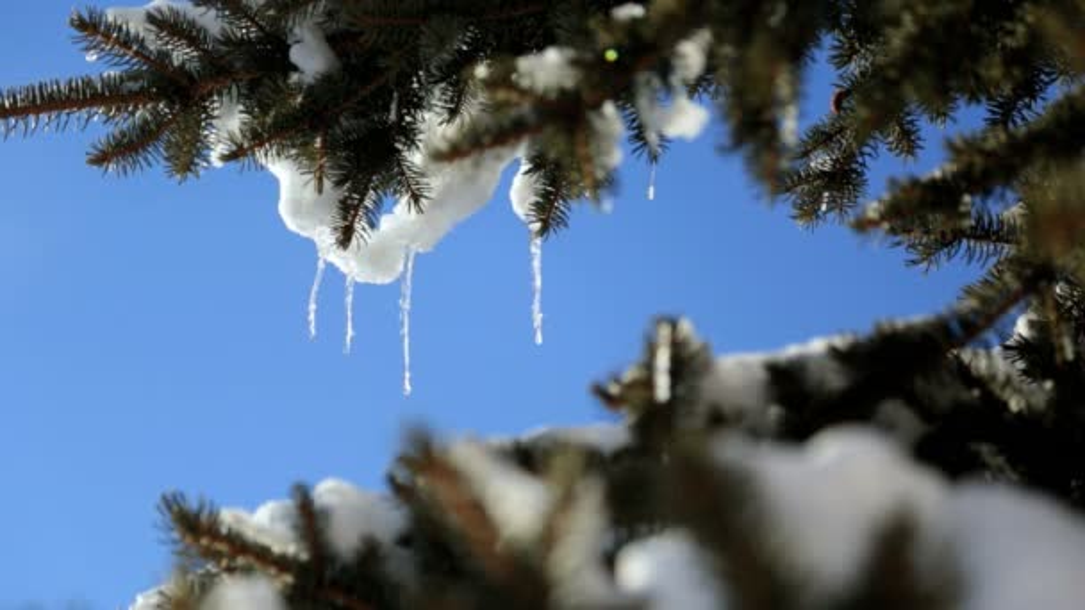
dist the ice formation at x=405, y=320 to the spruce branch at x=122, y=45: 12 inches
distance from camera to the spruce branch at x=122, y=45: 38 inches
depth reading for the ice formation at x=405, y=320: 45 inches
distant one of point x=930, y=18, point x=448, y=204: Point x=448, y=204
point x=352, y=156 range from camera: 40 inches
